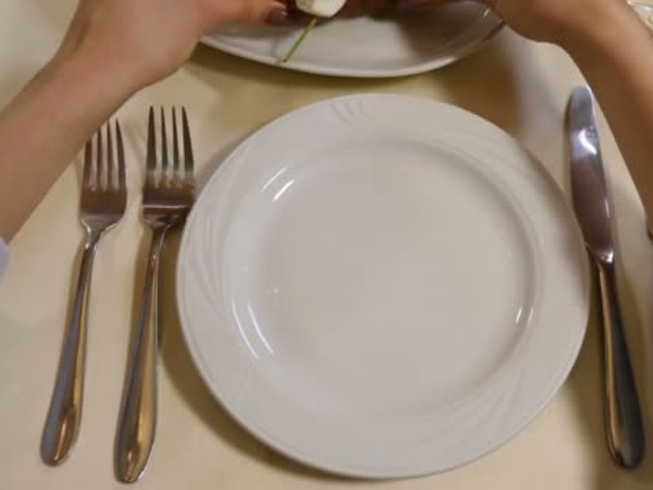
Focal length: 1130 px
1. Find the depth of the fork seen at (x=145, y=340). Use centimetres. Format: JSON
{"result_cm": 61.1}
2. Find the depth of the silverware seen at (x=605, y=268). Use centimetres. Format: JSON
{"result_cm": 65.2}
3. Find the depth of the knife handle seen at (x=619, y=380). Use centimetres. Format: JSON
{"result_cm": 61.9}
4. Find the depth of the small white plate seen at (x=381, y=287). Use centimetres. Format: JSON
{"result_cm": 63.2}
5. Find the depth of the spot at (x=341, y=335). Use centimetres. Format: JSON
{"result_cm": 61.5}
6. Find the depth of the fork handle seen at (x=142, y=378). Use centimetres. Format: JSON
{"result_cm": 60.1}
